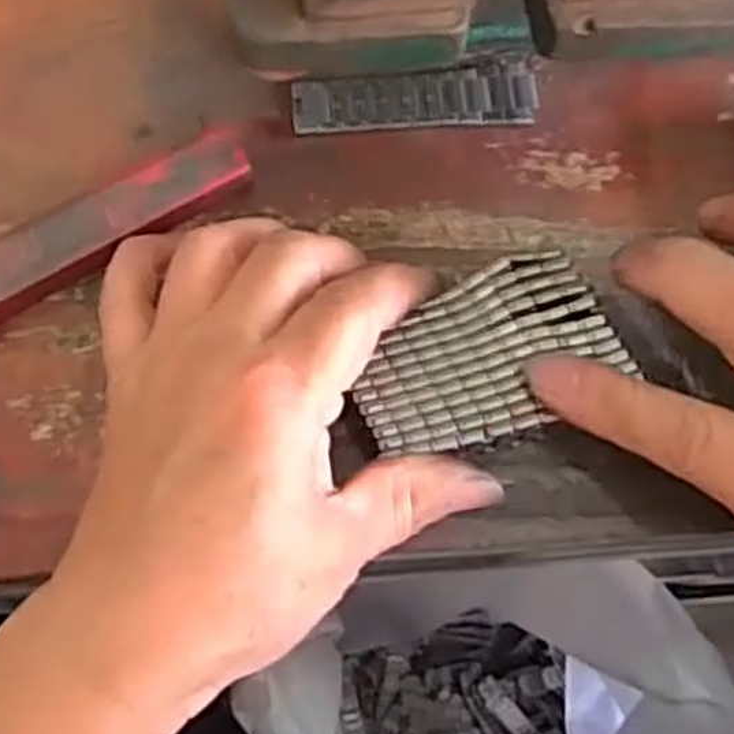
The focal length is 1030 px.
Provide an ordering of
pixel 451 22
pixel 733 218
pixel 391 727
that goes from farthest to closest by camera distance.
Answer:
pixel 391 727 → pixel 733 218 → pixel 451 22

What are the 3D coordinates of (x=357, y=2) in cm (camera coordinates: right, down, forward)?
(-0.2, -8.3, 22.9)

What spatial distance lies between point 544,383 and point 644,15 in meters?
0.094

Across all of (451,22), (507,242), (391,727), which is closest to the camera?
(451,22)

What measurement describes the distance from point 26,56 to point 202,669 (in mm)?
201

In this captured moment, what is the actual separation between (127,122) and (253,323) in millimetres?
102

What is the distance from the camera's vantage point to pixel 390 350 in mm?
282

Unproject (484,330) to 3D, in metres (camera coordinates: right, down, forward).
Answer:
(0.032, -0.010, 0.284)

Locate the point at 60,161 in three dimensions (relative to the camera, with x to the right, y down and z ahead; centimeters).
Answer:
(-9.5, -6.4, 31.0)

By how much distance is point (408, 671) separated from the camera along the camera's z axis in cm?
93.5

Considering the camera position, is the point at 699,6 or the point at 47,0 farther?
the point at 47,0

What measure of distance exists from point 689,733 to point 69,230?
0.516 m

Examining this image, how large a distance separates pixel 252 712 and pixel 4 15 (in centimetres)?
43.6

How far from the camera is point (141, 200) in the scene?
29.3 centimetres

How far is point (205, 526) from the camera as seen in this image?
9.04 inches

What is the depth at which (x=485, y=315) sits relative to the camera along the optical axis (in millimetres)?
285

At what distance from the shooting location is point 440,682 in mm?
934

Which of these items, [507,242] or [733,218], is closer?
[733,218]

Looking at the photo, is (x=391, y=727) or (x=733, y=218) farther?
(x=391, y=727)

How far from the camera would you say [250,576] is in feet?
0.762

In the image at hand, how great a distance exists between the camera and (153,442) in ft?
0.800

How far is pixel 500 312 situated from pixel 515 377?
0.061ft

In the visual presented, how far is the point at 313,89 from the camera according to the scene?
1.044 ft
